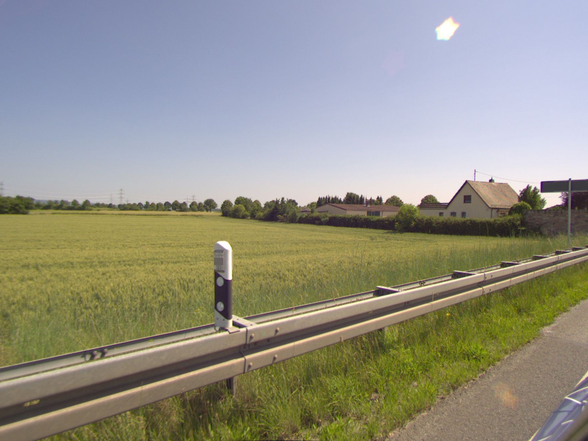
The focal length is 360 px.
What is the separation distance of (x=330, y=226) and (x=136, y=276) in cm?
5359

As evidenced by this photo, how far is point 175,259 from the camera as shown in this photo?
55.0 feet

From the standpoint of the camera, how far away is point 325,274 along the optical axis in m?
12.0

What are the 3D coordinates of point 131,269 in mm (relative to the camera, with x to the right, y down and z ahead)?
(-5762, 1662, 12761)

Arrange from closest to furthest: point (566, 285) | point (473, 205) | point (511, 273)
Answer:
point (511, 273), point (566, 285), point (473, 205)

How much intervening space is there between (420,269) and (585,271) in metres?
5.16

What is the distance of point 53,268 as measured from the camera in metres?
13.2

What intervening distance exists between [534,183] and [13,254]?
2784 inches

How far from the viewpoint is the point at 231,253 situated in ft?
66.9

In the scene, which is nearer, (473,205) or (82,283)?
(82,283)

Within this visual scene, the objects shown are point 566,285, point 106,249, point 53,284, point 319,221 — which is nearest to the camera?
point 566,285

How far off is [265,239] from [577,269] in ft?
78.6

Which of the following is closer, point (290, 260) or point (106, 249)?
point (290, 260)

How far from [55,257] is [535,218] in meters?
41.5

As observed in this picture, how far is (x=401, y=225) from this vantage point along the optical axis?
5087 centimetres

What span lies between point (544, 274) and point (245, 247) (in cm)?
1797

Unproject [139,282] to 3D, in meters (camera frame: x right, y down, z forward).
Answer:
(-3.99, 1.55, 9.35)

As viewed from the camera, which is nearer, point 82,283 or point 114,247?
point 82,283

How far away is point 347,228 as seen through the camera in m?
58.7

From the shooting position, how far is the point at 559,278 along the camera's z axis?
305 inches

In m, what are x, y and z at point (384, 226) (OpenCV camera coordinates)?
(13.86, 0.87, 56.40)

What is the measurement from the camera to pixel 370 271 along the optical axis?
530 inches

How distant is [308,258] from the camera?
1581cm
